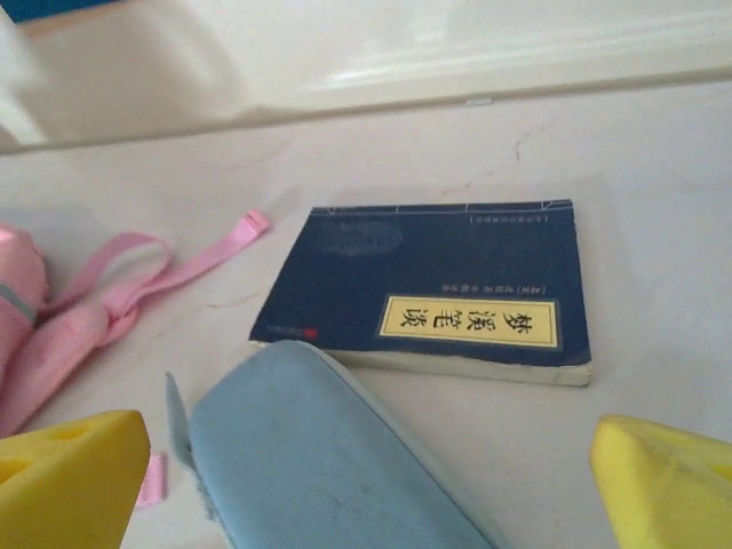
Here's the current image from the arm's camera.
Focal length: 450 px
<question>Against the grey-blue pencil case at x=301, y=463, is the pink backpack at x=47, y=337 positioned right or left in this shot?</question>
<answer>Left.</answer>
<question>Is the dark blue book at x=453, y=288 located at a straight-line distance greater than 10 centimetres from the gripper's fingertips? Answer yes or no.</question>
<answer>Yes.</answer>
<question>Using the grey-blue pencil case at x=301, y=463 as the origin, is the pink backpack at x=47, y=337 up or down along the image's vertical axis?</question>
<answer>Up.</answer>
